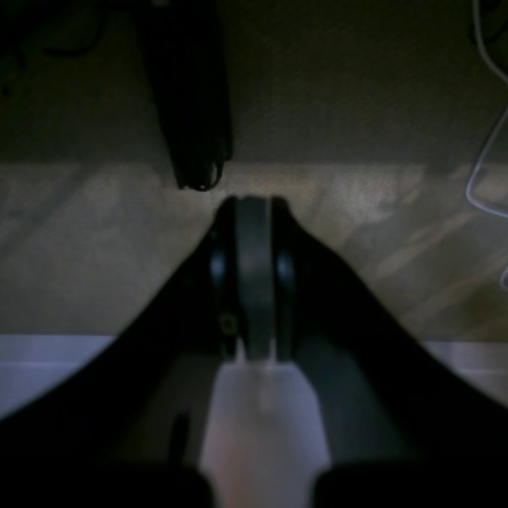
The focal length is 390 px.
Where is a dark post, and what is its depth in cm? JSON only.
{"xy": [192, 92], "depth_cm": 57.7}
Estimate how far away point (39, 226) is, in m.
0.822
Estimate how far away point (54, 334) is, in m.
1.111
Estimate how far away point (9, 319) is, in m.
1.050
